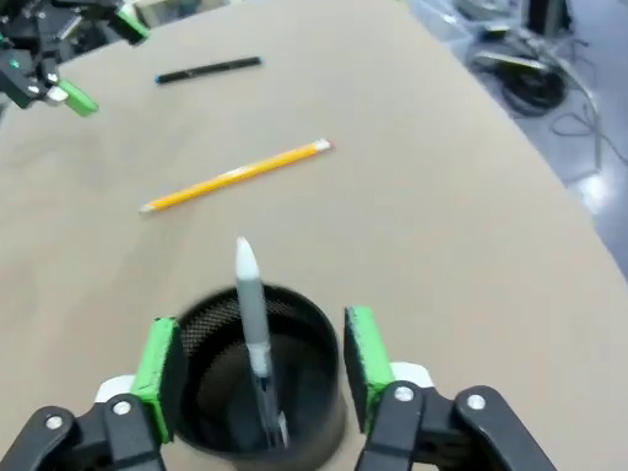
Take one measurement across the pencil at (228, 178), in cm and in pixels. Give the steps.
Real size ≈ 18.0 cm
Opposite edges: (140, 210), (330, 142)
Apparent size = √((330 - 140)² + (210 - 142)²) = 202 px
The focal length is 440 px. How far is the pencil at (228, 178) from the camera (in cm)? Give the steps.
Depth = focal length · real size / apparent size = 440 · 18.0 / 202 = 39.2 cm
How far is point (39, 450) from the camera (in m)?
0.083
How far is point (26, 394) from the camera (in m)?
0.300
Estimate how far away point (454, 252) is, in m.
0.302
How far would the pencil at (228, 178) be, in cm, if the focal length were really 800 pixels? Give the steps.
Depth = focal length · real size / apparent size = 800 · 18.0 / 202 = 71.3 cm
